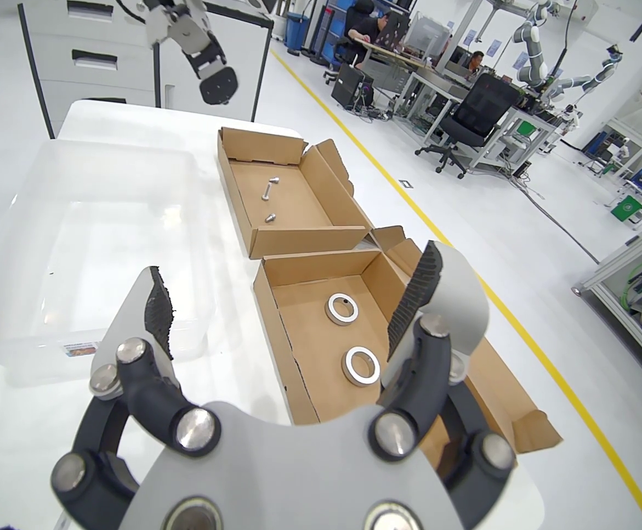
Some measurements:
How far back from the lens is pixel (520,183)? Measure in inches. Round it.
155 inches
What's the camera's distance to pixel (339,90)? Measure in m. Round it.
3.56 meters
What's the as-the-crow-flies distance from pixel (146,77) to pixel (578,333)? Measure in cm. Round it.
300 centimeters
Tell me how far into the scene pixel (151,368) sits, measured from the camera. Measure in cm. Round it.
7 centimeters
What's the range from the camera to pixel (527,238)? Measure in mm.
2755 millimeters
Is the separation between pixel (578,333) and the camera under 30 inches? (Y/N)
N
